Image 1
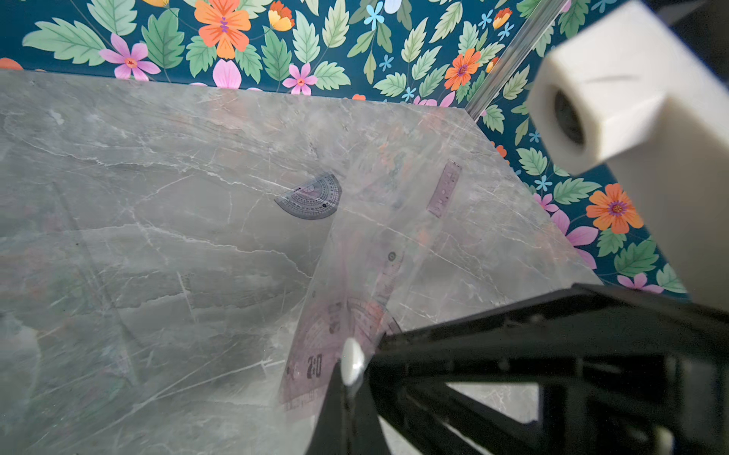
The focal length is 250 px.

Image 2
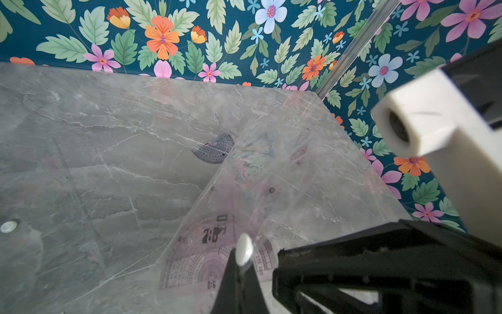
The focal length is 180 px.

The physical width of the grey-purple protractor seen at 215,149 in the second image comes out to 0.054m.
